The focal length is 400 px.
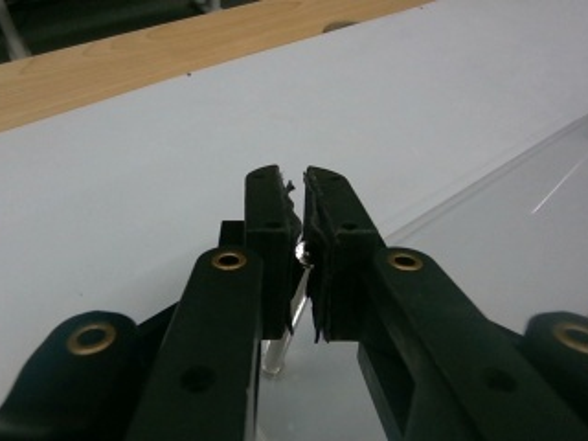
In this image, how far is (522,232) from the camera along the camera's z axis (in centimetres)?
17.8

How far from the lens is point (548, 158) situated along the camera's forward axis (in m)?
0.212

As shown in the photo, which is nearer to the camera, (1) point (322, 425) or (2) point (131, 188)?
(1) point (322, 425)

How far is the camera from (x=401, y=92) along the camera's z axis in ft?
0.778

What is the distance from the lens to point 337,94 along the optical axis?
23.0cm

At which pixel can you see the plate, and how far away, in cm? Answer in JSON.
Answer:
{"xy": [557, 212], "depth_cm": 18.9}

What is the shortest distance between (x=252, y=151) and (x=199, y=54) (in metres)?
0.129

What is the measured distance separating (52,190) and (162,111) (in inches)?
2.74

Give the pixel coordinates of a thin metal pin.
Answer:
(298,305)

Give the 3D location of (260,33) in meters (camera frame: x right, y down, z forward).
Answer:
(-0.027, -0.144, 0.305)

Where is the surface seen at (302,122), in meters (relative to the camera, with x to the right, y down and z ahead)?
(0.004, -0.052, 0.211)

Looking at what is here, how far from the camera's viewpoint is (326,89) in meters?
0.232

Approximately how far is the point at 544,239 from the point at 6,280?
215 millimetres

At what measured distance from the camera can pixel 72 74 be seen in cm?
24.8

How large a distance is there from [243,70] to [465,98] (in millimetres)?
132

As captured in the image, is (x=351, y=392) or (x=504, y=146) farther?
(x=504, y=146)

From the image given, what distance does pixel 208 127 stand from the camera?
0.658 ft

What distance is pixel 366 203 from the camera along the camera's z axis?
17.9 cm

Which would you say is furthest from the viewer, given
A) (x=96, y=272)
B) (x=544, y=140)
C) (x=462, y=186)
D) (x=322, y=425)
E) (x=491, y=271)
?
(x=544, y=140)
